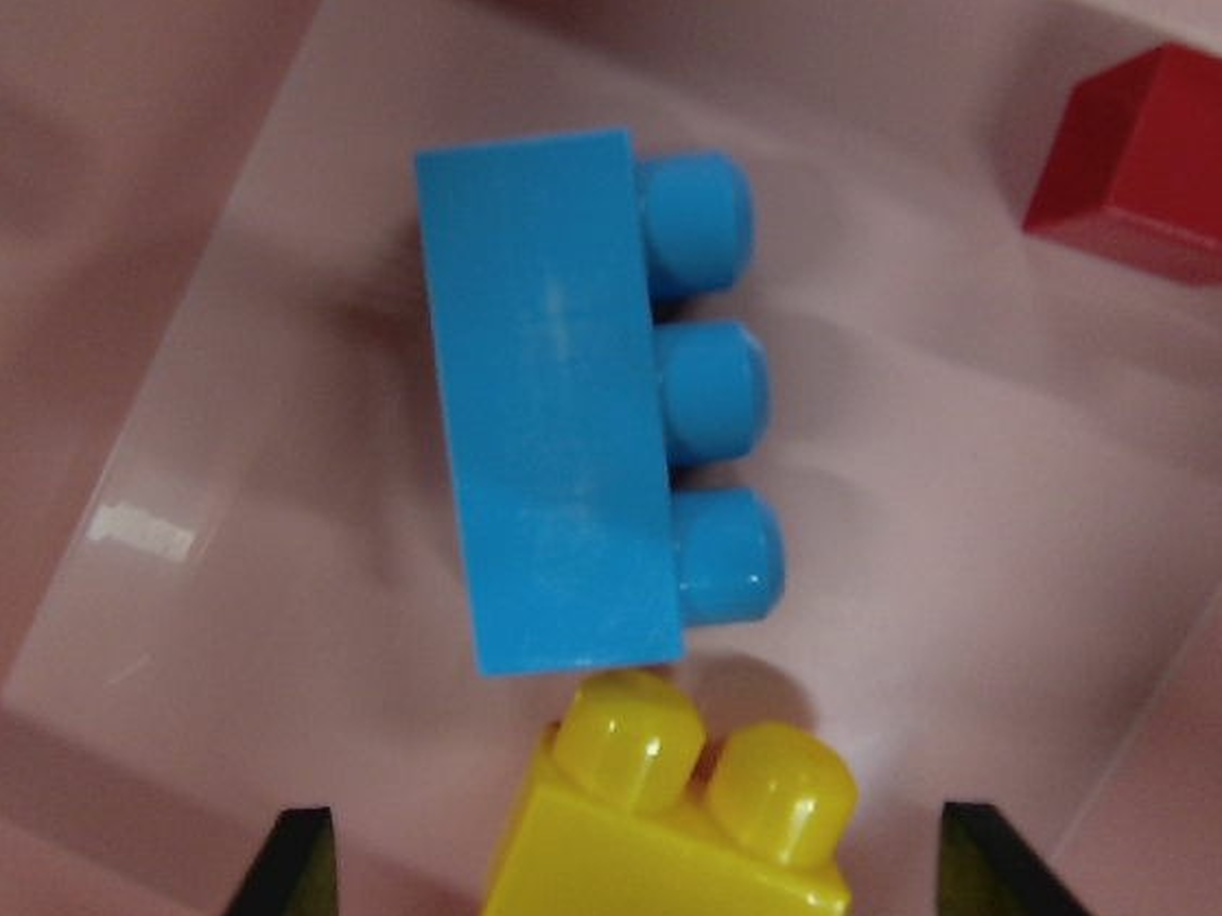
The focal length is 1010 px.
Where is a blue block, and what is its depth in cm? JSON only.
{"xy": [573, 398], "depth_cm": 19.2}
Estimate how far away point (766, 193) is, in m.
0.227
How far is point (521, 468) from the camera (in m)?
0.193
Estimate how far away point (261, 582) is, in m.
0.239
